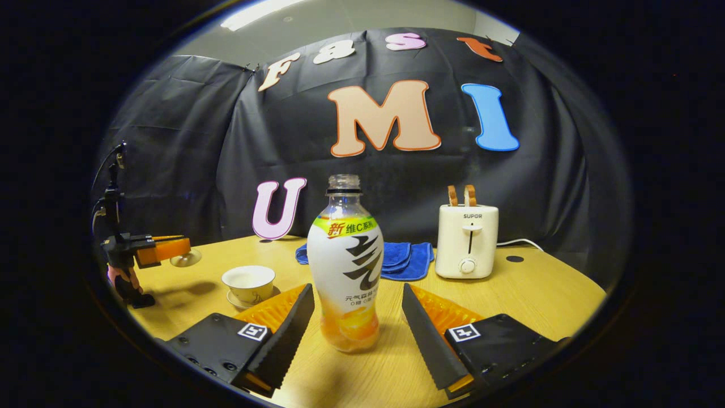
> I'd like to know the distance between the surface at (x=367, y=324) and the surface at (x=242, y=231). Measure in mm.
1007 millimetres
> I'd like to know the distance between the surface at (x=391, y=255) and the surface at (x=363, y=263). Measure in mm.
363 millimetres
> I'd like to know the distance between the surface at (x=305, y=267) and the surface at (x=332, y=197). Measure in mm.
362 millimetres
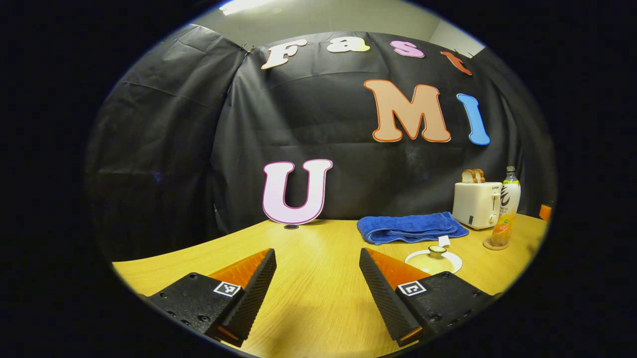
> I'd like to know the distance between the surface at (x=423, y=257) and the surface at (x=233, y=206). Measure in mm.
719 millimetres
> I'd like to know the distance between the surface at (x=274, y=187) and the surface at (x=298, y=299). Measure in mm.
515 millimetres
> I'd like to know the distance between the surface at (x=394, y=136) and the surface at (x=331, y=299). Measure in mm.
592 millimetres
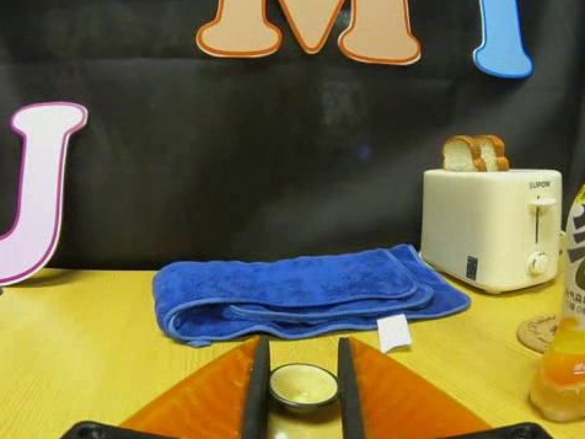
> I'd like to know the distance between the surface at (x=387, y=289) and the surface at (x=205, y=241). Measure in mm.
284 millimetres
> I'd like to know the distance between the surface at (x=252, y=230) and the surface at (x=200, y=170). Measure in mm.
127 millimetres
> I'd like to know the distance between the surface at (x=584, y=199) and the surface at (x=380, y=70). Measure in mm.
461 millimetres
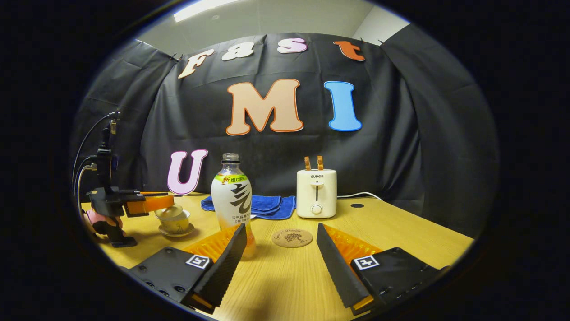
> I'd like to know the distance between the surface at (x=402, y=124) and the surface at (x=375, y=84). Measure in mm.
289 millimetres
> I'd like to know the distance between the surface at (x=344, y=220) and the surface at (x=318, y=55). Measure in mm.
947 millimetres
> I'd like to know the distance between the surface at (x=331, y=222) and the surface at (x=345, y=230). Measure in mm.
72 millimetres
